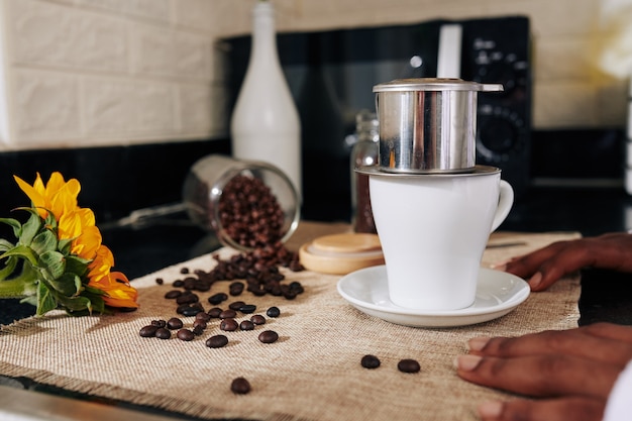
Is pixel x=487, y=134 nearer the camera than the glass shaker with lid @ x=361, y=180 is? -> Nope
What depth does the camera see pixel x=439, y=176 at in centimetres? A rough figure will do. Leave out the unit. -> 72
How far is pixel x=487, y=134 to the white ceramic cup @ x=436, y=232 in centimetres? A rough figure will do. Leave out the unit. -> 59
So is the white ceramic cup @ x=436, y=232 further from the camera than 50 cm, would you say? -> Yep
is the stainless steel filter lid @ x=435, y=85 further away than 30 cm from cam -> Yep
What's the camera depth reading for the metal vietnamese coffee filter @ x=428, y=124 in centimetres? A rough figure will do. Leave out the unit. -> 74
Distance of pixel x=435, y=282 from the lens in centimetres? A rough figure will do. Leave out the unit. -> 76
